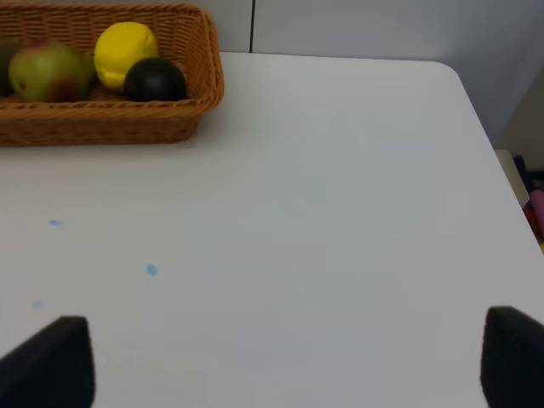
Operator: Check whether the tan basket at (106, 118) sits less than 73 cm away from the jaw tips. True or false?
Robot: True.
